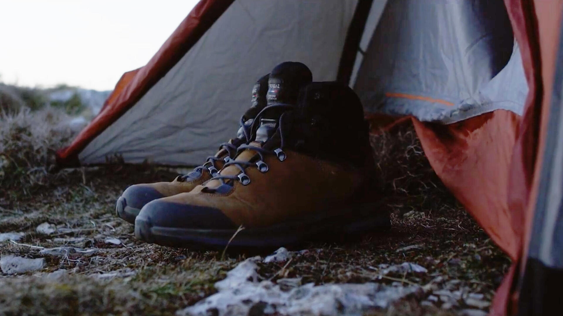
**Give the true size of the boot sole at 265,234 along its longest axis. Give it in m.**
0.280

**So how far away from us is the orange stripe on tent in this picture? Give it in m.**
1.346

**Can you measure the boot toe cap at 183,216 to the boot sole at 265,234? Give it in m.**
0.094

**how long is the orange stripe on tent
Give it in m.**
0.121

